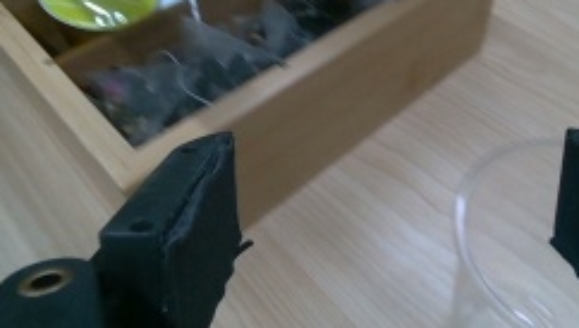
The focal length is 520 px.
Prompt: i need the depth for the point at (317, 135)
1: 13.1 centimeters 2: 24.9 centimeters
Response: 2

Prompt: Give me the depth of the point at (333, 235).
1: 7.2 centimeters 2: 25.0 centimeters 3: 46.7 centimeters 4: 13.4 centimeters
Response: 2

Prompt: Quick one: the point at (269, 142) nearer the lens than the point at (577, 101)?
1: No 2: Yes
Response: 2

